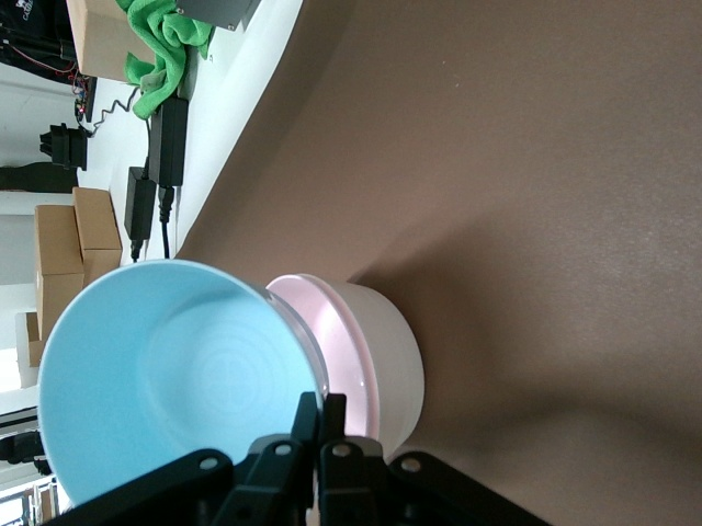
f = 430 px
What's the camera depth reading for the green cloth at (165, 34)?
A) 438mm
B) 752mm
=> A) 438mm
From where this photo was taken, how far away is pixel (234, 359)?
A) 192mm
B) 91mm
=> A) 192mm
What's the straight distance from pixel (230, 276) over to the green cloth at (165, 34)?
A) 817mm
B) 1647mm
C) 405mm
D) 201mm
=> C) 405mm
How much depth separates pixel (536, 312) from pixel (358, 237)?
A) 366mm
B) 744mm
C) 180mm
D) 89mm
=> D) 89mm
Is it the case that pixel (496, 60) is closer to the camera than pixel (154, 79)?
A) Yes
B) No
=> A) Yes
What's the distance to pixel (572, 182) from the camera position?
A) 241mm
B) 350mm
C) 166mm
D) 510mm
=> C) 166mm
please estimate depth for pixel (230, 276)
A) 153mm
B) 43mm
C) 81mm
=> A) 153mm
